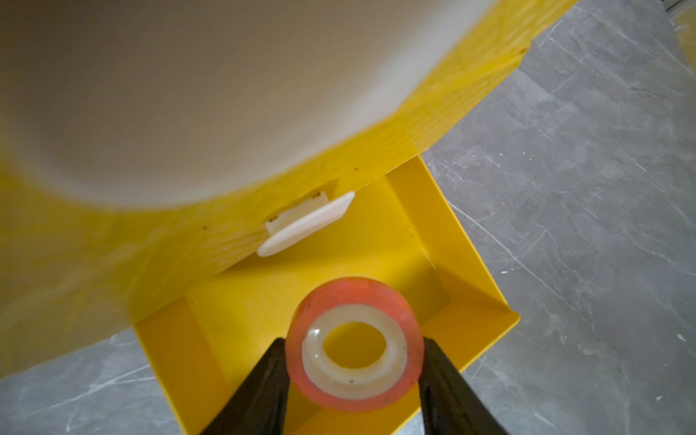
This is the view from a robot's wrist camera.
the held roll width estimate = 50 mm.
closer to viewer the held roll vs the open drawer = The held roll.
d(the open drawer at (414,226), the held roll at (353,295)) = 142 mm.
